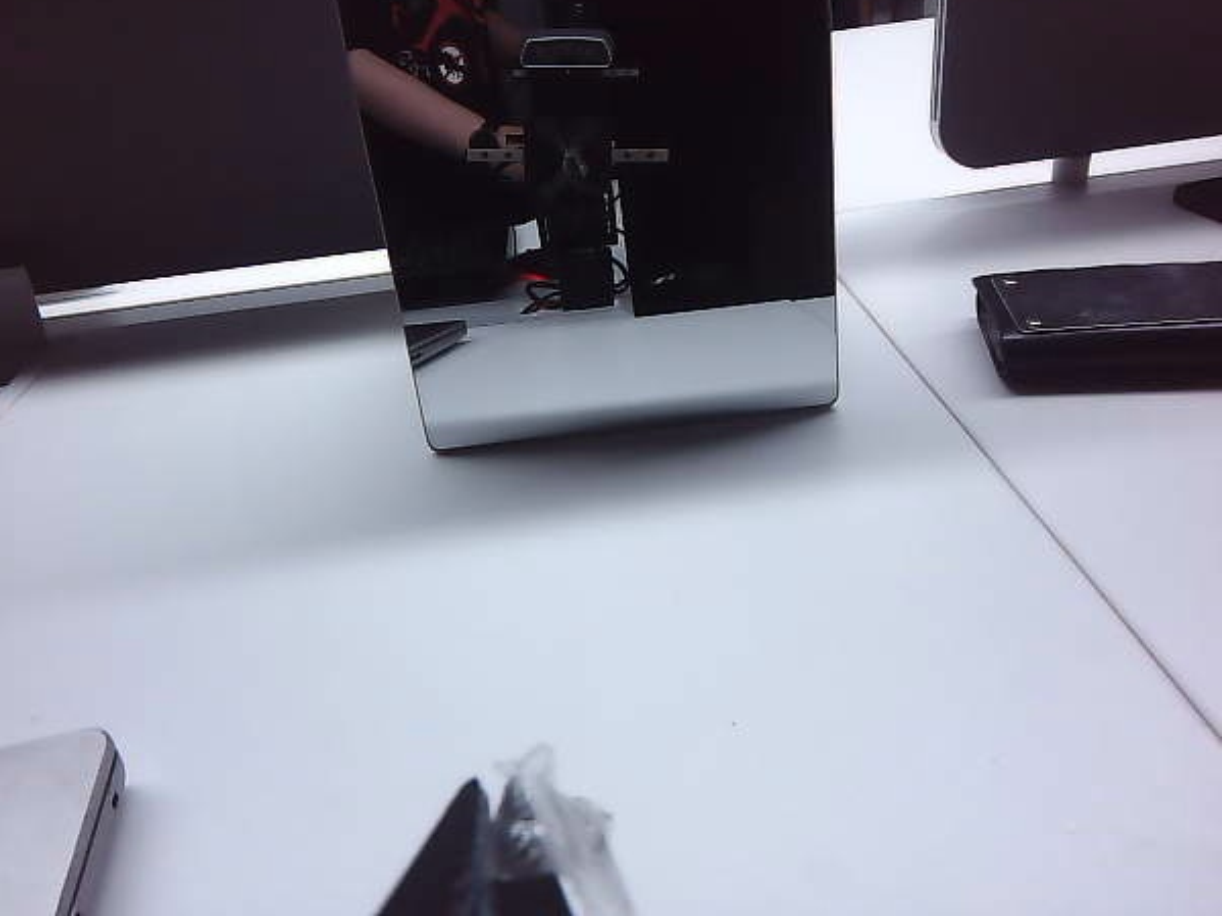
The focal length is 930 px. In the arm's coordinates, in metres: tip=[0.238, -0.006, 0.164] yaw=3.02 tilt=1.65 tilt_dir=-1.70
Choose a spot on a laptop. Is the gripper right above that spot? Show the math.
Laptop: pixel (9, 819)
Where the gripper would land: below the image
Offset right in the image ≈ -0.168 m
Offset up in the image ≈ 0.107 m
Image right, in the arm's axes = (cos(yaw), sin(yaw)) = (cos(3.02), sin(3.02)) = (-0.993, 0.121)
Image up, in the arm's axes = (-sin(yaw), cos(yaw)) = (-0.121, -0.993)
Move = offset right × image right + offset up × image up = -0.168 × (-0.993, 0.121) + 0.107 × (-0.121, -0.993) = (0.154, -0.127) m
Goal = tip + move = (0.238, -0.006) + (0.154, -0.127) = (0.392, -0.133) m
Distance to move = √(0.154² + (-0.127)²) = 0.200 m
Lined up (within 0.02 m)? 0.200 ≥ 0.02, so no
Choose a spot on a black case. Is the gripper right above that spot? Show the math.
Black case: pixel (1098, 323)
Where the gripper would land: below the image
Offset right in the image ≈ 0.226 m
Offset up in the image ≈ 0.337 m
Image right, in the arm's axes = (cos(yaw), sin(yaw)) = (cos(3.02), sin(3.02)) = (-0.993, 0.121)
Image up, in the arm's axes = (-sin(yaw), cos(yaw)) = (-0.121, -0.993)
Move = offset right × image right + offset up × image up = 0.226 × (-0.993, 0.121) + 0.337 × (-0.121, -0.993) = (-0.265, -0.307) m
Goal = tip + move = (0.238, -0.006) + (-0.265, -0.307) = (-0.027, -0.313) m
Distance to move = √((-0.265)² + (-0.307)²) = 0.406 m
Lined up (within 0.02 m)? 0.406 ≥ 0.02, so no
